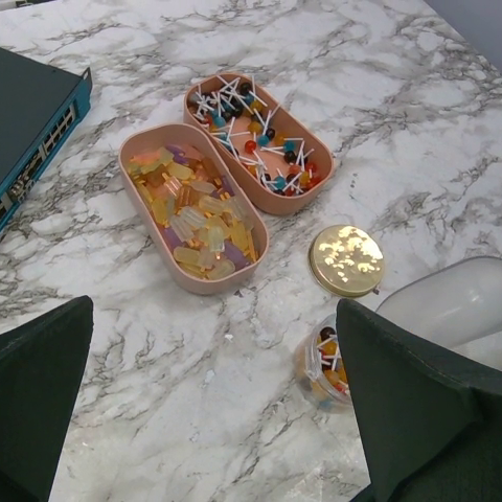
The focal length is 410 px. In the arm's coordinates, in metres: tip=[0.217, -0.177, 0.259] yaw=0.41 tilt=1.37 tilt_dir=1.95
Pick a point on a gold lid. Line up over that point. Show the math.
Gold lid: at (346, 258)
Where the gripper would land: (182, 407)
Gap right in the picture ≈ 0.168 m
Gap up in the picture ≈ 0.155 m
Picture right, in the arm's axes = (cos(yaw), sin(yaw)) = (cos(0.41), sin(0.41)) = (0.917, 0.399)
Picture up, in the arm's axes = (-sin(yaw), cos(yaw)) = (-0.399, 0.917)
Move = gap right · picture right + gap up · picture up = 0.168 · (0.917, 0.399) + 0.155 · (-0.399, 0.917) = (0.092, 0.209) m
Goal = tip + move = (0.217, -0.177) + (0.092, 0.209) = (0.309, 0.032) m
Distance to move = √(0.092² + 0.209²) = 0.228 m
Lined up already (within 0.02 m)? 0.228 ≥ 0.02, so no
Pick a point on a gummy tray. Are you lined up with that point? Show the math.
Gummy tray: at (153, 138)
Where the gripper would land: (182, 407)
Gap right in the picture ≈ -0.050 m
Gap up in the picture ≈ 0.271 m
Picture right, in the arm's axes = (cos(yaw), sin(yaw)) = (cos(0.41), sin(0.41)) = (0.917, 0.399)
Picture up, in the arm's axes = (-sin(yaw), cos(yaw)) = (-0.399, 0.917)
Move = gap right · picture right + gap up · picture up = -0.050 · (0.917, 0.399) + 0.271 · (-0.399, 0.917) = (-0.154, 0.229) m
Goal = tip + move = (0.217, -0.177) + (-0.154, 0.229) = (0.063, 0.052) m
Distance to move = √((-0.154)² + 0.229²) = 0.276 m
Lined up (within 0.02 m)? 0.276 ≥ 0.02, so no
